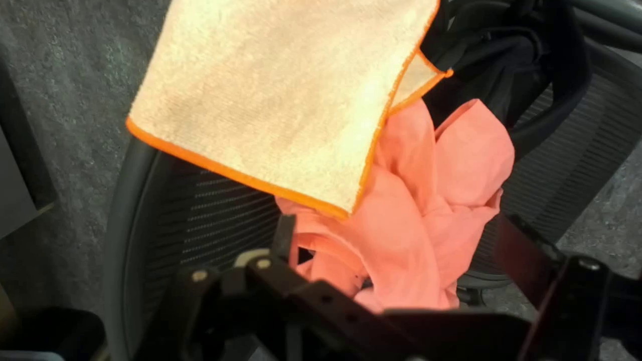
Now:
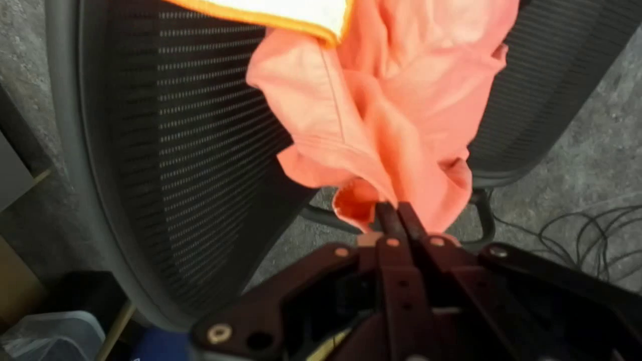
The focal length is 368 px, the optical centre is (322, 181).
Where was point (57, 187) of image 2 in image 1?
[57, 220]
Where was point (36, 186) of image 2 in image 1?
[37, 218]
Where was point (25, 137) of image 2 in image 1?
[38, 169]
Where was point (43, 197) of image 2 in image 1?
[41, 229]
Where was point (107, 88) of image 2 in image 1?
[152, 226]
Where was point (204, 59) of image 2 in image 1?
[236, 195]
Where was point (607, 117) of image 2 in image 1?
[600, 224]
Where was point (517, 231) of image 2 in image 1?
hidden
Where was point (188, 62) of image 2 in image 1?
[223, 198]
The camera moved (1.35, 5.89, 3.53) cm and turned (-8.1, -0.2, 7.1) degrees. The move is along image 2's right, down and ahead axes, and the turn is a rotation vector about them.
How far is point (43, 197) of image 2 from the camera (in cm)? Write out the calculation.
Same point in image 1: (41, 229)
Lens distortion: small
Without the rotation = (41, 229) rotated by (8.1, 0.2, -7.1) degrees = (52, 210)
Parallax in y = 210 - 197 = 13 px
Pixels from centre = 210 - 181 = 29 px
Depth = (focal length × move down - pixels from centre × move ahead) / parallax = (368 × 5.89 - 29 × 3.53) / 13 = (2167.52 - 102.37) / 13 = 2065.15 / 13 = 158.9 cm
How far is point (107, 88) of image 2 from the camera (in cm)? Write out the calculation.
Same point in image 1: (152, 226)
Lens distortion: small
Without the rotation = (152, 226) rotated by (8.1, 0.2, -7.1) degrees = (159, 194)
Parallax in y = 194 - 88 = 106 px
Pixels from centre = 194 - 181 = 13 px
Depth = (focal length × move down - pixels from centre × move ahead) / parallax = (368 × 5.89 - 13 × 3.53) / 106 = (2167.52 - 45.89) / 106 = 2121.63 / 106 = 20.0 cm
